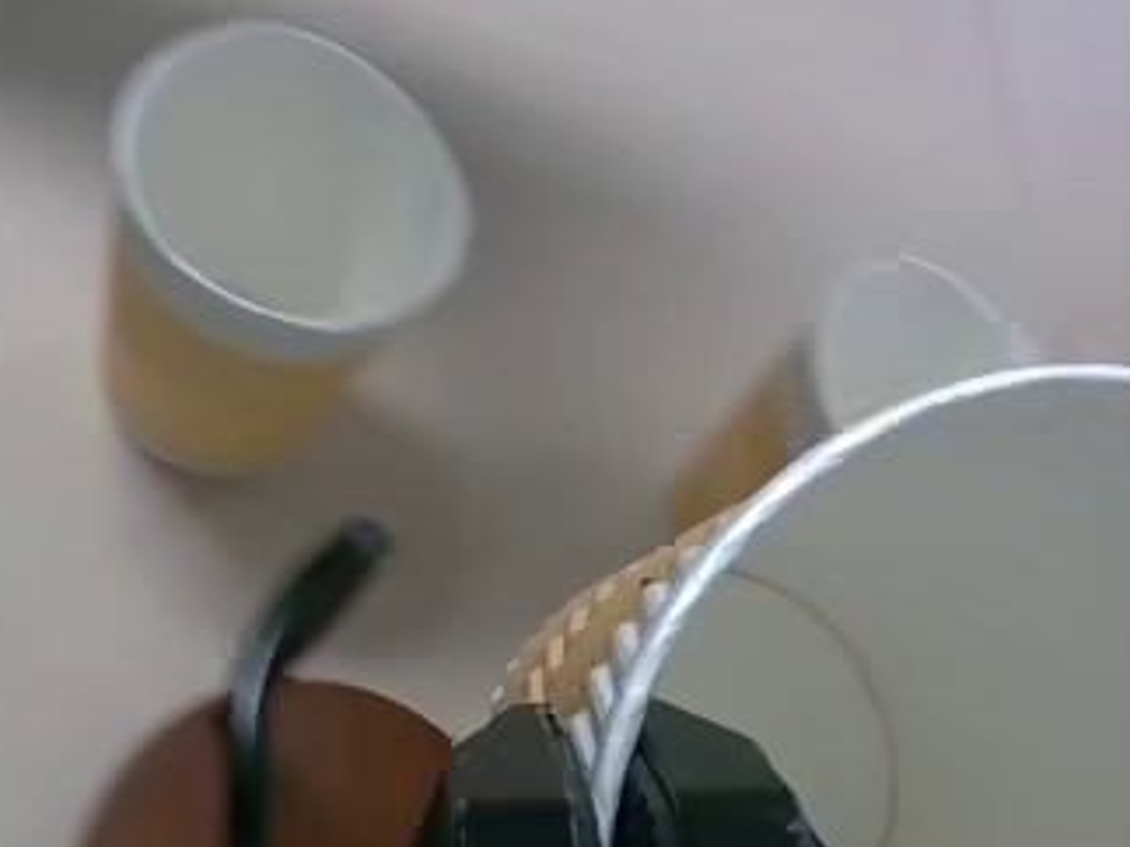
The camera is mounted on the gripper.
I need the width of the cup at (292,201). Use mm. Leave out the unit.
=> 72
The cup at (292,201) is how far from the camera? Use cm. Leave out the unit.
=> 31.5
